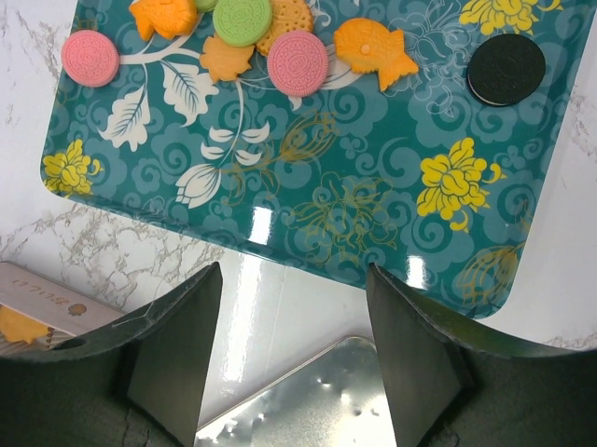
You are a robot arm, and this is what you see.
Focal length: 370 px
Which direction, right or left as seen in the image, should the round orange cookie near 293,16 be nudged to get it farther from the black cookie near 506,67?
Answer: Left
To move the black cookie near 506,67 farther from the middle of the picture, which way would it have to go, right or left?
Answer: Right
